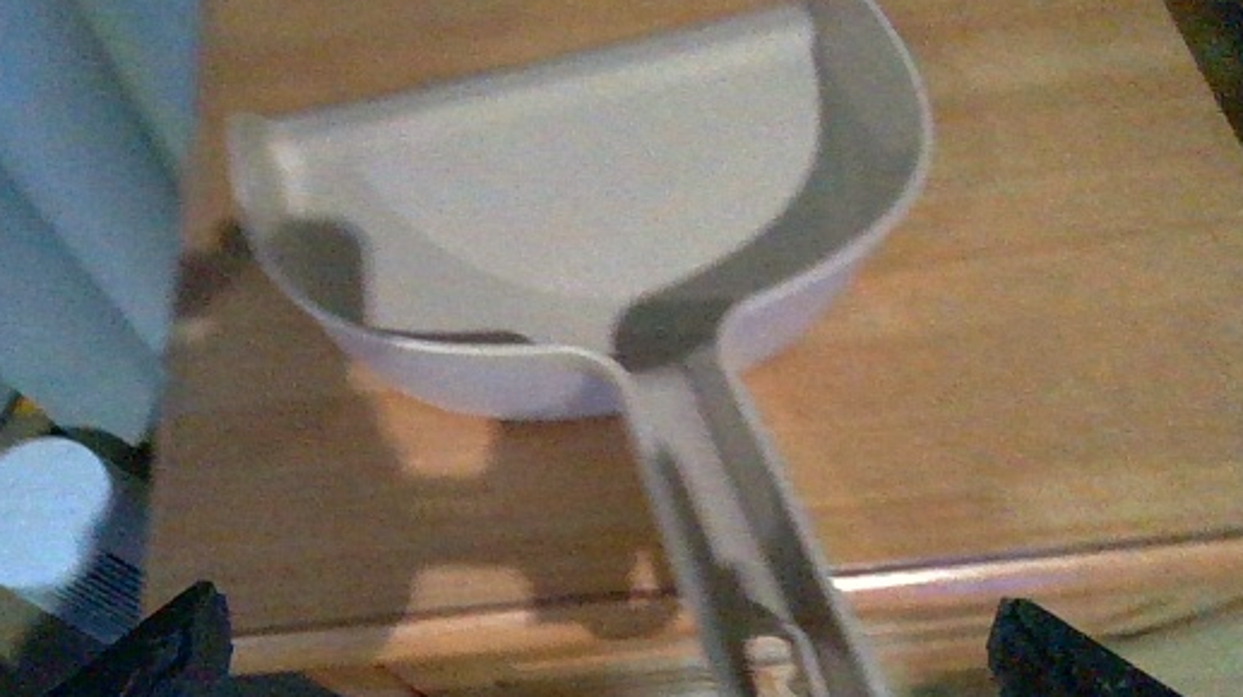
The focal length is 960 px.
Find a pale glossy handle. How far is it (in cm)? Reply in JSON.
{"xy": [751, 578], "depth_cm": 24.7}
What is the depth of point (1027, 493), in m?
0.29
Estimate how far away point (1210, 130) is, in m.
0.34
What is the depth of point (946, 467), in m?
0.29
